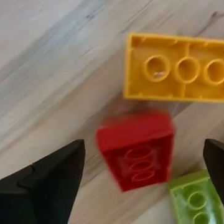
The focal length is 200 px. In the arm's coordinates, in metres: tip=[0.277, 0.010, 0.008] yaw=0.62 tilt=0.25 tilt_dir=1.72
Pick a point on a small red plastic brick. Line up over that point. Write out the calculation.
Small red plastic brick: pixel (136, 151)
Where the gripper would land: (148, 149)
Error right in the picture ≈ -0.008 m
Error up in the picture ≈ 0.003 m
Picture right, in the arm's axes = (cos(yaw), sin(yaw)) = (cos(0.62), sin(0.62)) = (0.814, 0.581)
Picture up, in the arm's axes = (-sin(yaw), cos(yaw)) = (-0.581, 0.814)
Move = error right * picture right + error up * picture up = -0.008 * (0.814, 0.581) + 0.003 * (-0.581, 0.814) = (-0.008, -0.002) m
Target = tip + move = (0.277, 0.010) + (-0.008, -0.002) = (0.269, 0.008) m
Length of the move = sqrt((-0.008)^2 + (-0.002)^2) = 0.008 m
Already lined up (within 0.02 m)? 0.008 < 0.02, so yes
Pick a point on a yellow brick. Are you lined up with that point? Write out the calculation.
Yellow brick: pixel (187, 67)
Where the gripper would land: (148, 149)
Error right in the picture ≈ 0.020 m
Error up in the picture ≈ 0.043 m
Picture right, in the arm's axes = (cos(yaw), sin(yaw)) = (cos(0.62), sin(0.62)) = (0.814, 0.581)
Picture up, in the arm's axes = (-sin(yaw), cos(yaw)) = (-0.581, 0.814)
Move = error right * picture right + error up * picture up = 0.020 * (0.814, 0.581) + 0.043 * (-0.581, 0.814) = (-0.009, 0.047) m
Target = tip + move = (0.277, 0.010) + (-0.009, 0.047) = (0.268, 0.057) m
Length of the move = sqrt((-0.009)^2 + 0.047^2) = 0.048 m
Lined up (within 0.02 m)? 0.048 >= 0.02, so no
